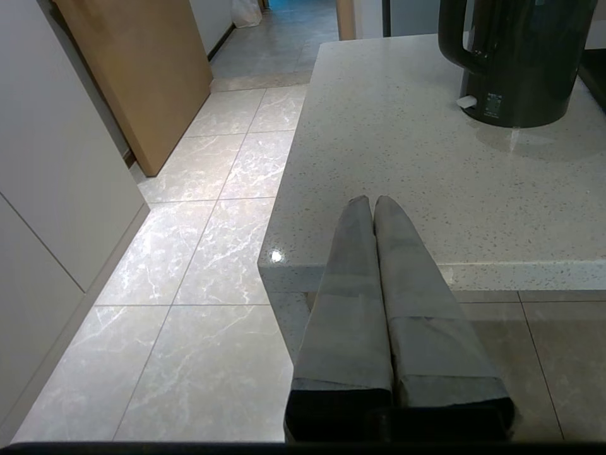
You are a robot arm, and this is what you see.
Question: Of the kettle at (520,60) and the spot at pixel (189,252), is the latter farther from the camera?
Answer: yes

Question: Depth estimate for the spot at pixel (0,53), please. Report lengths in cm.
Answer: 133.0cm

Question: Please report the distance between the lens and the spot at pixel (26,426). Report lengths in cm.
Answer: 134.6cm

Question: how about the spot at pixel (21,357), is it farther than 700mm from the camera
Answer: yes

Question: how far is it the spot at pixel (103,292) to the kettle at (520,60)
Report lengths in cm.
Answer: 170.8cm

